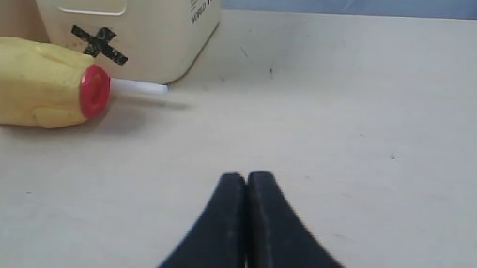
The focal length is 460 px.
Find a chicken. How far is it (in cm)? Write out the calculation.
Position in the image: (10, 81)
Edges: (23, 124), (31, 41)
Span in pixels = sqrt((31 - 23)^2 + (124 - 41)^2) = 83 px
Real span: about 7.8 cm
Distance from the camera = focal length * real span / span in pixels = 460 * 7.8 / 83 = 43.2 cm
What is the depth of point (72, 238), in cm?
34.3
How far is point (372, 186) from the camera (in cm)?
38.0
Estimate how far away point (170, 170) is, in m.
0.402
